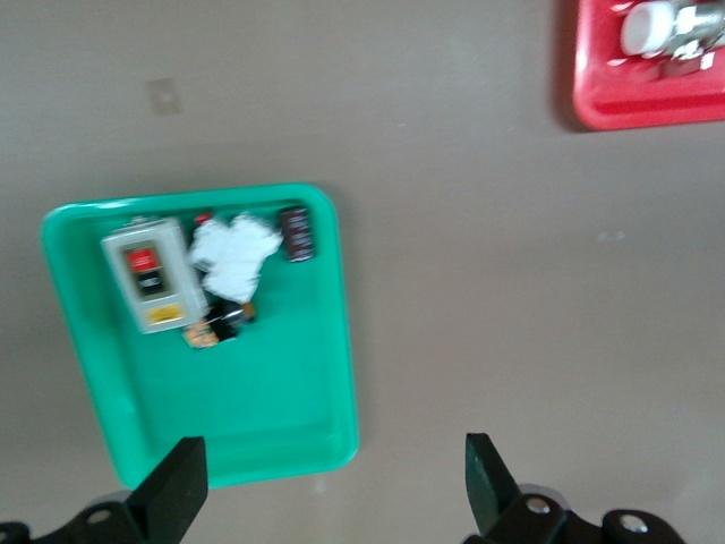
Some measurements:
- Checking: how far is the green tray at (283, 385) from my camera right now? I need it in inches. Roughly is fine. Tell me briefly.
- Maybe 20 inches.
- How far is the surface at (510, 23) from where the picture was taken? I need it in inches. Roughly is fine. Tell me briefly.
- 16 inches from the camera.
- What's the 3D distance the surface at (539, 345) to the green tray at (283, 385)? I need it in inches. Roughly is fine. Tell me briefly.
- It's about 12 inches.
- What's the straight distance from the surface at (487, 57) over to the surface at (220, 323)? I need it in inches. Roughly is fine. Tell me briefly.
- Around 14 inches.
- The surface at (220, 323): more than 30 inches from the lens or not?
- nope
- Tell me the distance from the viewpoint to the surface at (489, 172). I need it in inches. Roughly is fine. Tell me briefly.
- About 18 inches.
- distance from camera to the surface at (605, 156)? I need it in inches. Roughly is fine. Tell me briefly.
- It's roughly 18 inches from the lens.
